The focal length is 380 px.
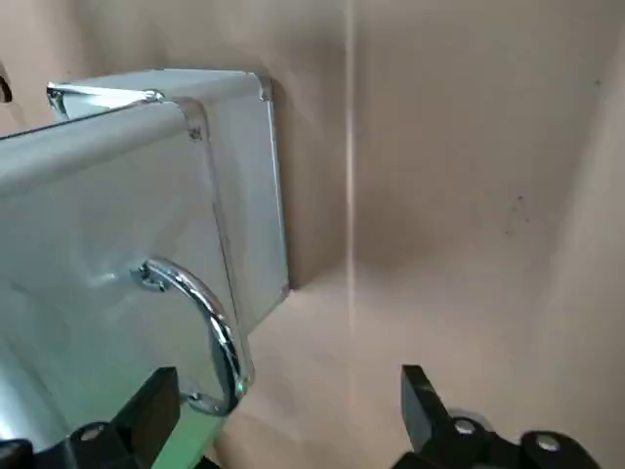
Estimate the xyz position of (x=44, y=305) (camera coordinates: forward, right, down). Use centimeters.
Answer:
(18.1, -13.0, 3.3)

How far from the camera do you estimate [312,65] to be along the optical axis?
305mm

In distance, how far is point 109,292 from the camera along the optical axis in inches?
8.34

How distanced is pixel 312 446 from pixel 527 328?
16.75 inches

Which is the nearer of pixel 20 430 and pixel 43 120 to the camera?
pixel 20 430

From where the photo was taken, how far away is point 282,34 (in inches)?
12.10

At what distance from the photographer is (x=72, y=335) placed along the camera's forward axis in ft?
0.641

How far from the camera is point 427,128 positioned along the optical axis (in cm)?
27.9

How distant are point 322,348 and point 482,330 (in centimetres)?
20.2

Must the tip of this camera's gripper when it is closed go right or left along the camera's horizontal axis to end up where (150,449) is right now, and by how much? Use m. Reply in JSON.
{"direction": "left", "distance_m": 0.042}

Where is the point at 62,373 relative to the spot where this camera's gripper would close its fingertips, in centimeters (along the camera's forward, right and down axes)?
(3.8, -12.2, 1.6)

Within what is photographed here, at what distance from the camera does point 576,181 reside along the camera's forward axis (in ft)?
0.790

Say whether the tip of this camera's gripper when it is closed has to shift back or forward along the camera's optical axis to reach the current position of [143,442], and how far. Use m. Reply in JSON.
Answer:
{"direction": "back", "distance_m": 0.045}

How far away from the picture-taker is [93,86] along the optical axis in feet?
0.932

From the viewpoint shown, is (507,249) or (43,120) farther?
(43,120)

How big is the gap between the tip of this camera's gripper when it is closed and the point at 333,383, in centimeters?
35.9

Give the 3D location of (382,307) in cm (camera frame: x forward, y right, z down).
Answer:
(38.3, 6.9, 7.2)

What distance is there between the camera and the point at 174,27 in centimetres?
36.7

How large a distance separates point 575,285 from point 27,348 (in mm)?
337

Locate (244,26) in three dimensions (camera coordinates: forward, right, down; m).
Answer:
(0.323, -0.060, -0.180)

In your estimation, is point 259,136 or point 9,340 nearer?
point 9,340

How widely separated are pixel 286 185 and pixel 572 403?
316mm

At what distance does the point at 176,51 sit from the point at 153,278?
0.888ft

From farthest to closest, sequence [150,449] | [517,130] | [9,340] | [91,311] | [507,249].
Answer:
[507,249] → [517,130] → [91,311] → [9,340] → [150,449]

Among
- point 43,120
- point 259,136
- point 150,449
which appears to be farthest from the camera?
point 43,120

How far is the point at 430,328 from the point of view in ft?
1.186

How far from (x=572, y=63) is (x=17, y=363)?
0.332 metres
